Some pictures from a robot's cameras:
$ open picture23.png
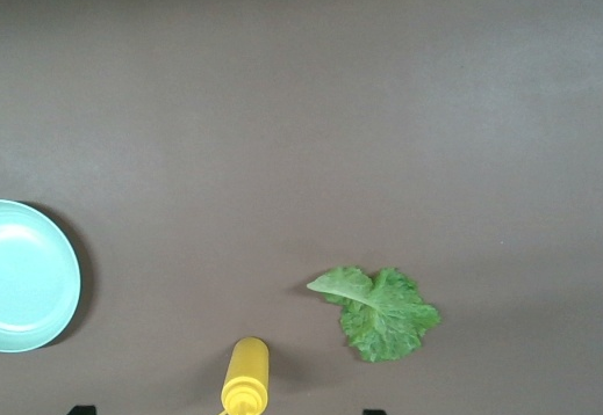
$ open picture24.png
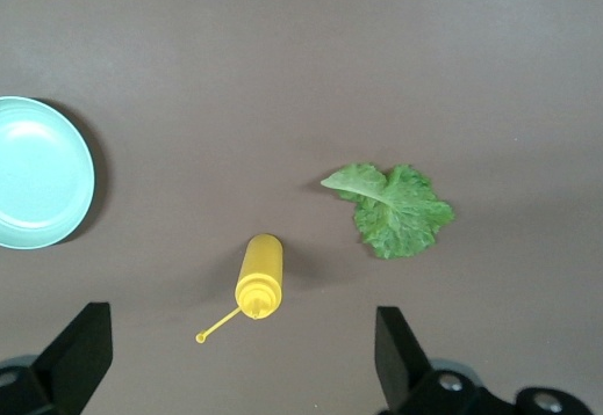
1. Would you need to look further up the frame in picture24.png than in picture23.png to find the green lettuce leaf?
yes
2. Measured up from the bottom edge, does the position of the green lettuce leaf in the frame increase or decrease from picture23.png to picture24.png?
increase
